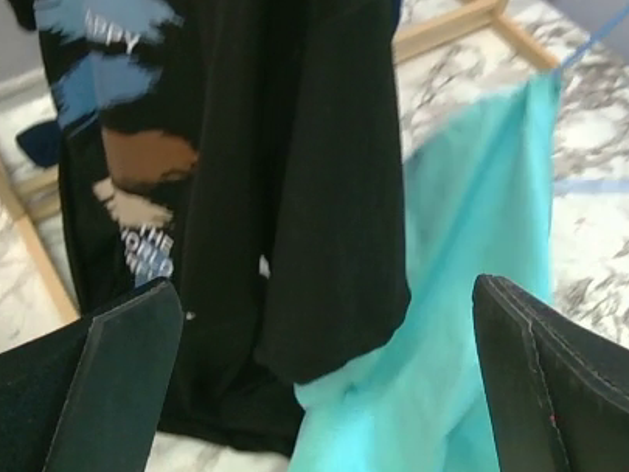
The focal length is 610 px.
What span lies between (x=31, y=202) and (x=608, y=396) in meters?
0.566

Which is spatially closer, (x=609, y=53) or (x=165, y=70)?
(x=165, y=70)

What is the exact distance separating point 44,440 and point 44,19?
41.3 centimetres

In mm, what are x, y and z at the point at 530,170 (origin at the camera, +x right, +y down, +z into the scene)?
(127, -39, 348)

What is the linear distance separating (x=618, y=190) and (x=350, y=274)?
468 millimetres

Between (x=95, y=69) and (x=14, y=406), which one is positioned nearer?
(x=14, y=406)

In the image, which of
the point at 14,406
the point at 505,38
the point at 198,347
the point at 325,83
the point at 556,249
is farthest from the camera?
the point at 505,38

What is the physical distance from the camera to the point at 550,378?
3.62 inches

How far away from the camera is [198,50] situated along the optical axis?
13.27 inches

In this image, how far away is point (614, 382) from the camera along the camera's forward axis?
3.13 inches

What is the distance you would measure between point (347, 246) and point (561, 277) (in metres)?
0.369

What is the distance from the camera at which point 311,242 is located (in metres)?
0.283

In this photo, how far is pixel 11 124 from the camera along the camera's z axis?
62.8cm

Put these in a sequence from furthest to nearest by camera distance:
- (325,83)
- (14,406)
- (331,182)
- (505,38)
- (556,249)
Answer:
(505,38) > (556,249) > (331,182) > (325,83) > (14,406)

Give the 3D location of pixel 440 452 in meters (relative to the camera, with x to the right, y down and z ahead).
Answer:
(0.088, 0.150, 0.422)

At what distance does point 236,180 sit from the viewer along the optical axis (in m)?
0.296

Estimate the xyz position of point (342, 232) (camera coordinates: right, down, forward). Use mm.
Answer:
(13, -2, 284)

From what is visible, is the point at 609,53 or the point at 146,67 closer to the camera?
the point at 146,67

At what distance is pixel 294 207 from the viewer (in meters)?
0.272

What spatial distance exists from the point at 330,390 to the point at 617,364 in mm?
394

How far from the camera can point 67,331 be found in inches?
4.26

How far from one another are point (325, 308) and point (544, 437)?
21.4 centimetres

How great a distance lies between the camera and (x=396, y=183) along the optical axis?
0.291 meters
